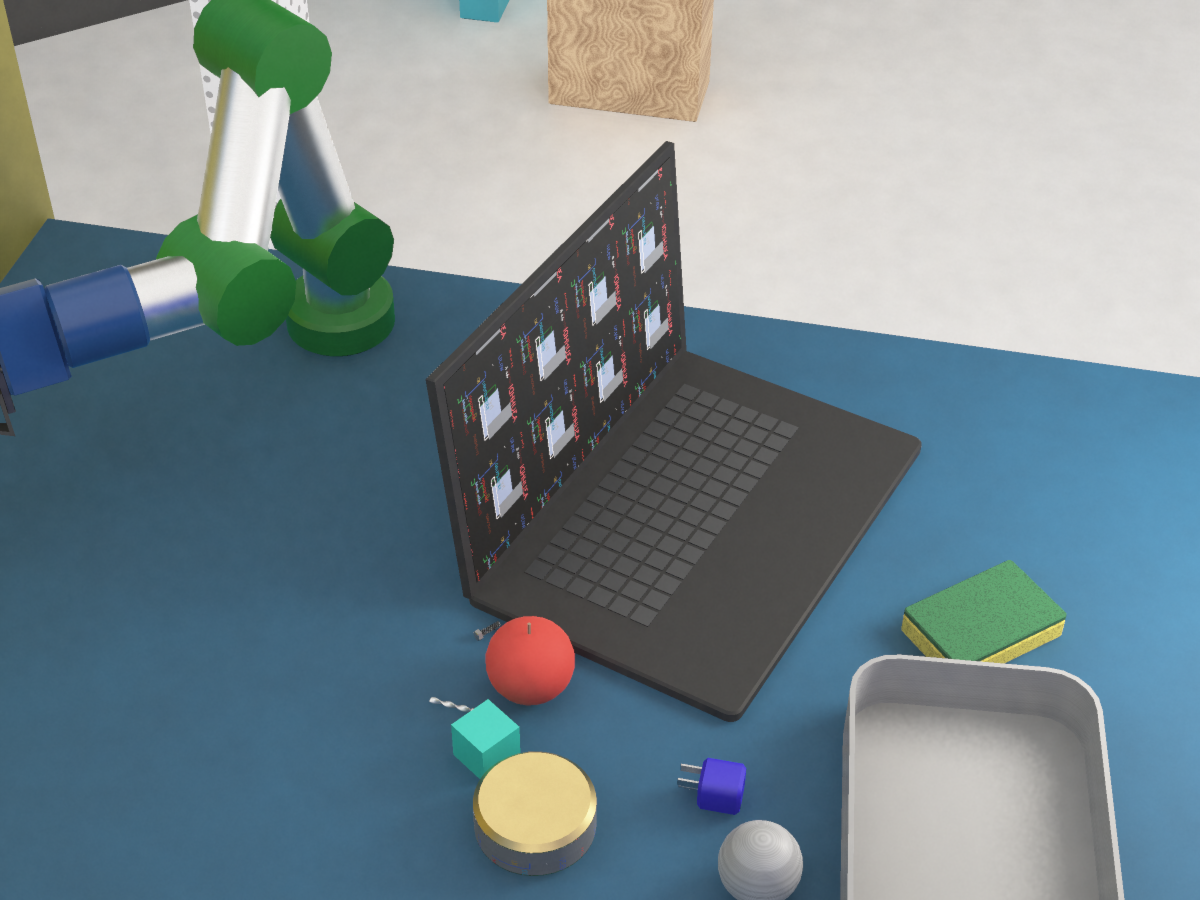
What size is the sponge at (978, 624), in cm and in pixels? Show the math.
True size ~ 11.0 cm
Edge pixels: (921, 651), (1045, 593)
Apparent size = sqrt((1045 - 921)**2 + (651 - 593)**2) = 137 px
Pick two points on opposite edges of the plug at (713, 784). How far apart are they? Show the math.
True size ~ 4.7 cm
Edge pixels: (678, 778), (743, 790)
Apparent size = sqrt((743 - 678)**2 + (790 - 778)**2) = 66 px
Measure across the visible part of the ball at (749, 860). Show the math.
True size ~ 5.5 cm
Edge pixels: (718, 860), (802, 860)
Apparent size = 802 - 718 = 84 px
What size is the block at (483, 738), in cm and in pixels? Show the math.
True size ~ 4.9 cm
Edge pixels: (457, 757), (511, 720)
Apparent size = sqrt((511 - 457)**2 + (757 - 720)**2) = 65 px
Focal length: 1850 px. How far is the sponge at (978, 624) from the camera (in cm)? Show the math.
Depth = focal length * true size / apparent size = 1850 * 11.0 / 137 = 148.5 cm
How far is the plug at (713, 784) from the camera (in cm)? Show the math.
Depth = focal length * true size / apparent size = 1850 * 4.7 / 66 = 131.7 cm
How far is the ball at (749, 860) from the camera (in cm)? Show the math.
Depth = focal length * true size / apparent size = 1850 * 5.5 / 84 = 121.1 cm
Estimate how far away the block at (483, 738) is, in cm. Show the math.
Depth = focal length * true size / apparent size = 1850 * 4.9 / 65 = 139.5 cm
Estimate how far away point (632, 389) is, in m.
1.582
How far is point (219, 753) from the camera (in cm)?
133.9
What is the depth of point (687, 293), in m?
2.786
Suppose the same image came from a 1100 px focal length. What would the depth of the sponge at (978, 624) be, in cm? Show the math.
Depth = focal length * true size / apparent size = 1100 * 11.0 / 137 = 88.3 cm
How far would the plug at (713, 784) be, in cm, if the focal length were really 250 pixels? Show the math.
Depth = focal length * true size / apparent size = 250 * 4.7 / 66 = 17.8 cm
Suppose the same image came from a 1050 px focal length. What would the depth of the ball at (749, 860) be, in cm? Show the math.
Depth = focal length * true size / apparent size = 1050 * 5.5 / 84 = 68.8 cm
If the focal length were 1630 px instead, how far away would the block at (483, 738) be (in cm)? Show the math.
Depth = focal length * true size / apparent size = 1630 * 4.9 / 65 = 122.9 cm
